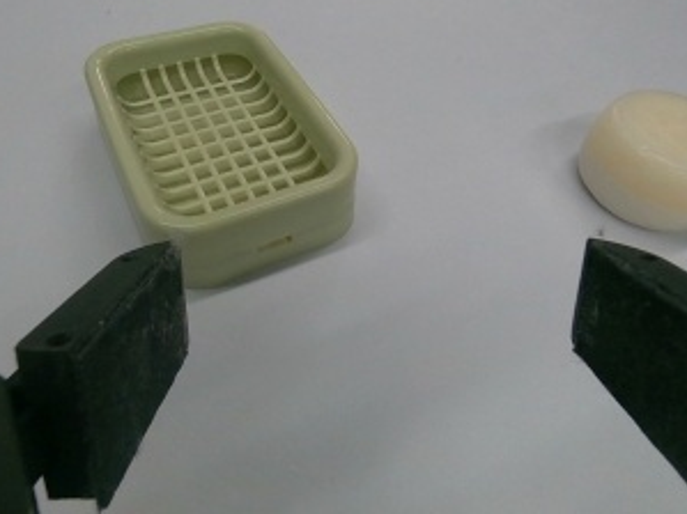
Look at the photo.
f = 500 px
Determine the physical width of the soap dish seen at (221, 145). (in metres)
0.083

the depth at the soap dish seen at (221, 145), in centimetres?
21.0

